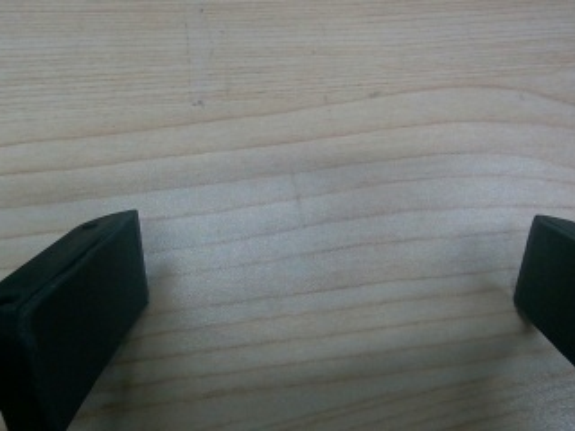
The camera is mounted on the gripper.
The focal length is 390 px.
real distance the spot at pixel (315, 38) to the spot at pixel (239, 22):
28 millimeters
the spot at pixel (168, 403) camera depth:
90 millimeters
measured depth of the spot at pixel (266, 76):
130 millimeters
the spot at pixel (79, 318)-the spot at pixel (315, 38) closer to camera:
the spot at pixel (79, 318)
